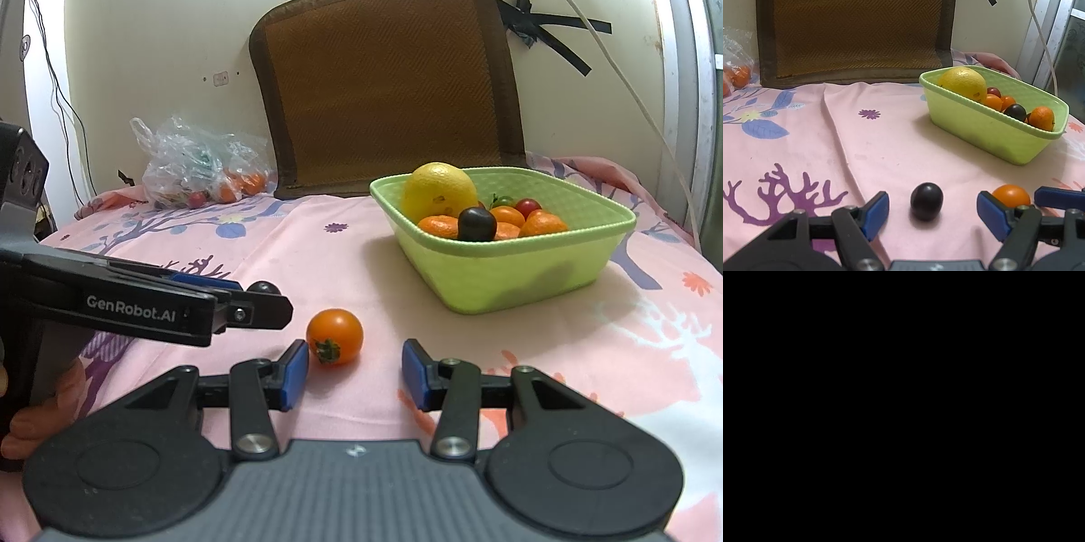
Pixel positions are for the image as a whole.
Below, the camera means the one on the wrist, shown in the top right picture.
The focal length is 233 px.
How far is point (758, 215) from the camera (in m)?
0.120
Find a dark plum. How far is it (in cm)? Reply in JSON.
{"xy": [927, 201], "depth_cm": 14.8}
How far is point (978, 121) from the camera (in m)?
0.223
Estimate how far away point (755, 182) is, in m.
0.141
